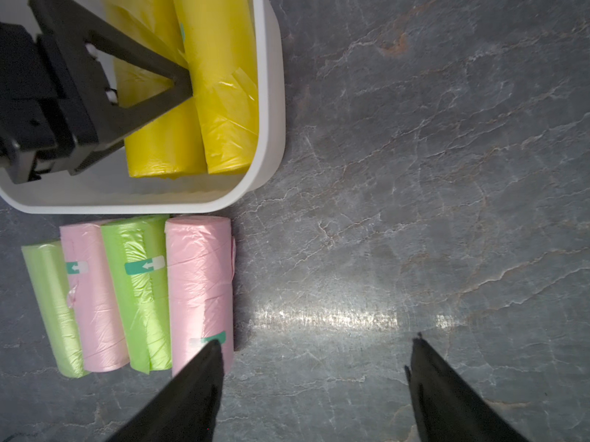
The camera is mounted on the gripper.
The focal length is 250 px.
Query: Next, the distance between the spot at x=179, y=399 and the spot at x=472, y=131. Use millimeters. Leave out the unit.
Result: 211
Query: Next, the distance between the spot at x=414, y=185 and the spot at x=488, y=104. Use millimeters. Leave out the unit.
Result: 69
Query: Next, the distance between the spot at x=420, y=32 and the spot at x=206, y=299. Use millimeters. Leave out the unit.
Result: 244
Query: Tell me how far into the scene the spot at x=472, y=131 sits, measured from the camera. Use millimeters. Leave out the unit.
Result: 165
